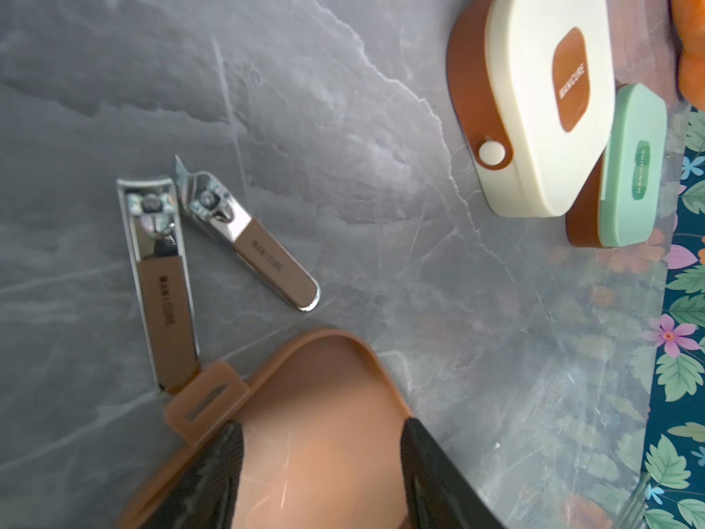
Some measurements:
**Question:** Would a robot that picked up the lid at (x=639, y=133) and carried it to the slim metal clipper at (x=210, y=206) need to move it farther from the camera or closer to the camera?
Options: farther | closer
**Answer:** closer

**Question:** Would the slim metal clipper need to be moved right to sit directly in line with the unmoving gripper?
Options: Yes | No
**Answer:** Yes

**Question:** Which sideways direction should the gripper take to line up with the lid?
Options: left | right
**Answer:** right

